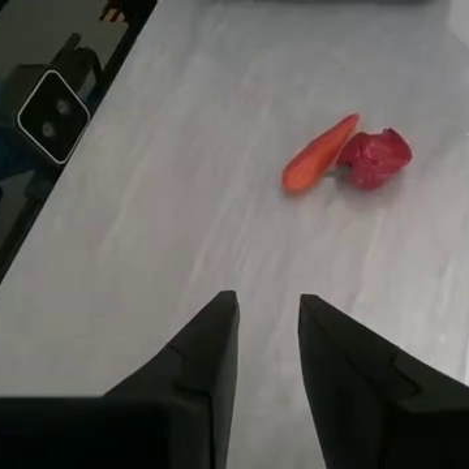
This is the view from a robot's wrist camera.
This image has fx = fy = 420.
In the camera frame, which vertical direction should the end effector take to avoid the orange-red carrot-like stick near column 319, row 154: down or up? Down
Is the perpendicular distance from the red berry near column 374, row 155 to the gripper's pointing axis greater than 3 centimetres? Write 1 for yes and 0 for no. 1
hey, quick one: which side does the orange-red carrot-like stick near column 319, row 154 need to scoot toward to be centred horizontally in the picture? Left
